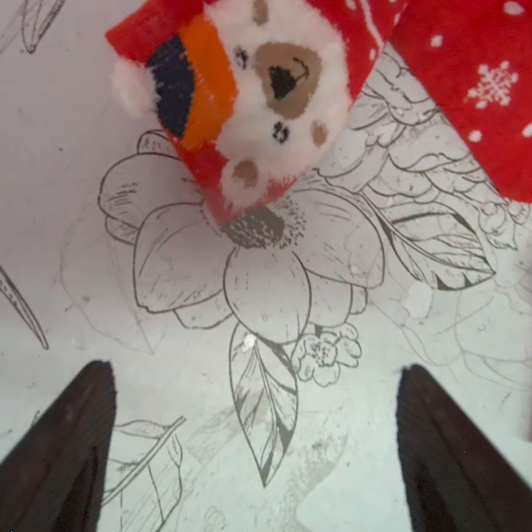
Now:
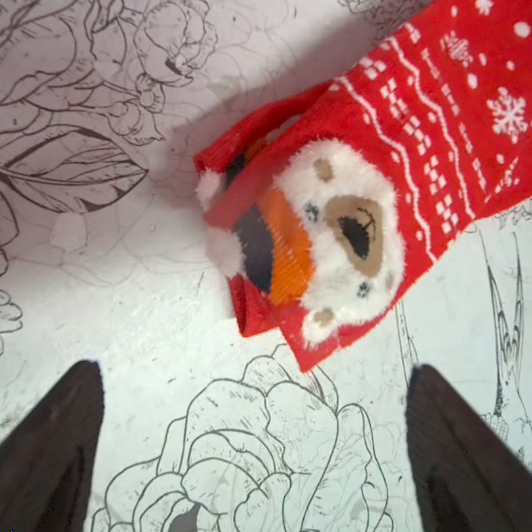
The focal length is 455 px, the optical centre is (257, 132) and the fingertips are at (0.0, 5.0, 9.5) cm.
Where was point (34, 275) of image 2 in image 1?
[380, 325]
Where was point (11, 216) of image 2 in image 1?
[382, 266]
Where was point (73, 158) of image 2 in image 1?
[441, 237]
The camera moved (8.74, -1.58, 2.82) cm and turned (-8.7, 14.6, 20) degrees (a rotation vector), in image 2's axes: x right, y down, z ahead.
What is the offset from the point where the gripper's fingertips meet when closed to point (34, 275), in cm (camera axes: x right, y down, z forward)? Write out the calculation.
Same point in image 1: (380, 325)
Lens distortion: small
Without the rotation = (380, 325) rotated by (8.7, -14.6, -20) degrees = (302, 213)
Disparity in x = 302 - 34 = 268 px
Pixels from centre = 302 - 257 = 45 px
Depth = (focal length · move right - pixels from centre · move ahead) / disparity = (455 · 8.74 - 45 · 2.82) / 268 = (3976.7 - 126.9) / 268 = 3849.8 / 268 = 14.4 cm
Right of the camera ≈ -7.0 cm
Down from the camera ≈ 4.2 cm
From the fingertips = (right, down, depth) - fingertips = (-7.0, 4.2, 14.4) - (0.0, 5.0, 9.5) = (-7.0, -0.8, 4.9) cm
Between the fingers? no
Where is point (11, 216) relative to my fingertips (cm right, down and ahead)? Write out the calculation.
Same point in image 1: (382, 266)
Lens distortion: small
Without the rotation = (382, 266) rotated by (8.7, -14.6, -20) degrees = (287, 163)
Disparity in x = 287 - 11 = 276 px
Pixels from centre = 287 - 257 = 30 px
Depth = (focal length · move right - pixels from centre · move ahead) / disparity = (455 · 8.74 - 30 · 2.82) / 276 = (3976.7 - 84.6) / 276 = 3892.1 / 276 = 14.1 cm
Right of the camera ≈ -7.6 cm
Down from the camera ≈ 2.4 cm
From the fingertips = (right, down, depth) - fingertips = (-7.6, 2.4, 14.1) - (0.0, 5.0, 9.5) = (-7.6, -2.6, 4.6) cm
Between the fingers? no
